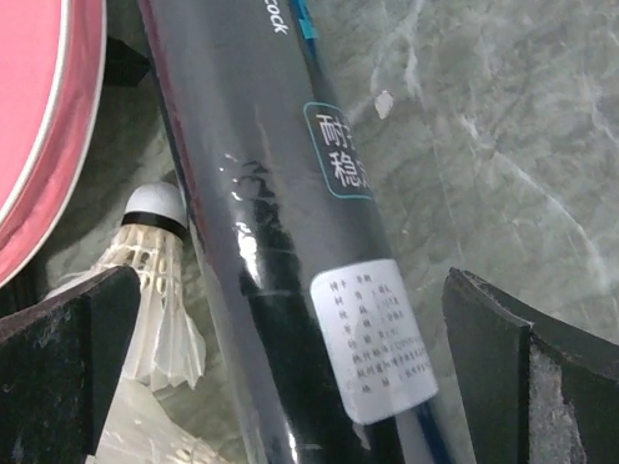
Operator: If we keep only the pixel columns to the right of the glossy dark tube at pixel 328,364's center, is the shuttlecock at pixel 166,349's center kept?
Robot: no
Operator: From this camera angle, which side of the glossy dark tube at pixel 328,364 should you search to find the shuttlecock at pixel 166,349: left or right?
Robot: left
